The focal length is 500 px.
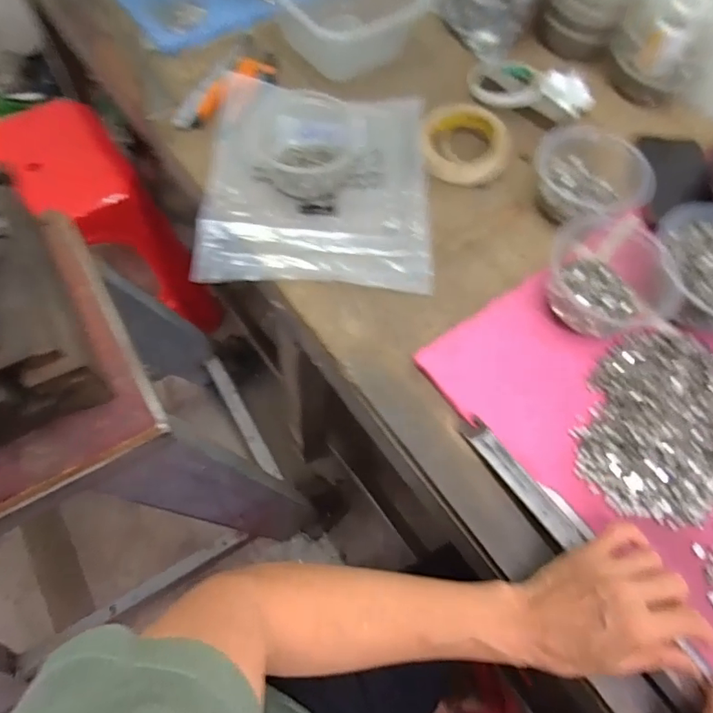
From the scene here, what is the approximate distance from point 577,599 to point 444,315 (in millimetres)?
262

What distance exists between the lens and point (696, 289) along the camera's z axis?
0.460 meters

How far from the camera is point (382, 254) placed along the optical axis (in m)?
0.522

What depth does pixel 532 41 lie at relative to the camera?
691 millimetres

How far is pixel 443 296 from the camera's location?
0.507 metres

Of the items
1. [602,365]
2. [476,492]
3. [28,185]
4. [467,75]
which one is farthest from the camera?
[28,185]

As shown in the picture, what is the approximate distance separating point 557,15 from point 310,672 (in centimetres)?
79.3

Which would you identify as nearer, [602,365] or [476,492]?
[476,492]

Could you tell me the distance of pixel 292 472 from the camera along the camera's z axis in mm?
1138

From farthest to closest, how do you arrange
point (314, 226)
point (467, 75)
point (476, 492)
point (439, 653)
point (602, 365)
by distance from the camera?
point (467, 75) > point (314, 226) > point (602, 365) > point (476, 492) > point (439, 653)

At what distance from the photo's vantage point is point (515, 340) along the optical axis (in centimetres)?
48.5

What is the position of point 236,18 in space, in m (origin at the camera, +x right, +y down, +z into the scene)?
(-0.158, -0.443, 0.654)

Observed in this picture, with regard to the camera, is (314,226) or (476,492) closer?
(476,492)

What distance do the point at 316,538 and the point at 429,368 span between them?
0.721 m

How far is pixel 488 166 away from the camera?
0.581 m

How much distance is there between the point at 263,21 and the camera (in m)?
0.648

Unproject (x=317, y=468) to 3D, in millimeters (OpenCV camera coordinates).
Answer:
(-86, 248, 1115)

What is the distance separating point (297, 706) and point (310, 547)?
64.2 centimetres

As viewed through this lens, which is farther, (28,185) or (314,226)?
(28,185)

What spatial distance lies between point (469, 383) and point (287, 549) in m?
0.736

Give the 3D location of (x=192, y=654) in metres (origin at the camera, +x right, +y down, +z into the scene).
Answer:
(-0.079, 0.144, 0.242)

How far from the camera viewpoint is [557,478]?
0.429 metres

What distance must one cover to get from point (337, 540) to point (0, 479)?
0.736 metres
